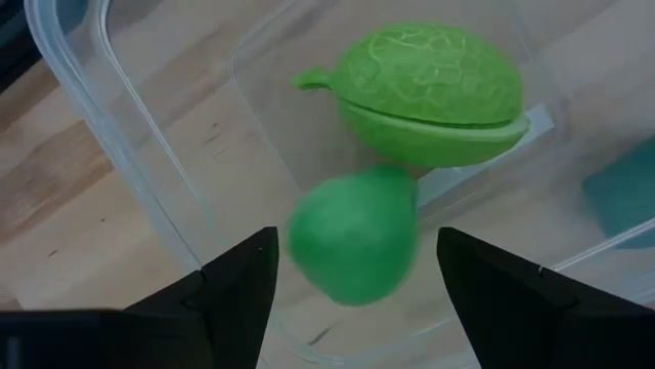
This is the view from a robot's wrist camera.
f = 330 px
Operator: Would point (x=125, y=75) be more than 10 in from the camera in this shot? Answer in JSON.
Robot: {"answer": false}
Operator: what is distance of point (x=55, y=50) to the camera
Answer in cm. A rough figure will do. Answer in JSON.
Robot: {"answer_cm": 17}
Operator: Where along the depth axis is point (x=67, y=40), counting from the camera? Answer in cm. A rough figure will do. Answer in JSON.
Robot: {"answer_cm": 17}
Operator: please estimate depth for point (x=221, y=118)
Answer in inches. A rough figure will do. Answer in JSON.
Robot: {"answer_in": 6}
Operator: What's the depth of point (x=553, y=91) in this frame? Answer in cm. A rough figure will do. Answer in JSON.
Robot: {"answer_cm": 14}
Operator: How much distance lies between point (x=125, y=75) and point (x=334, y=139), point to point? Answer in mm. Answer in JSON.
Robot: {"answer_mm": 113}
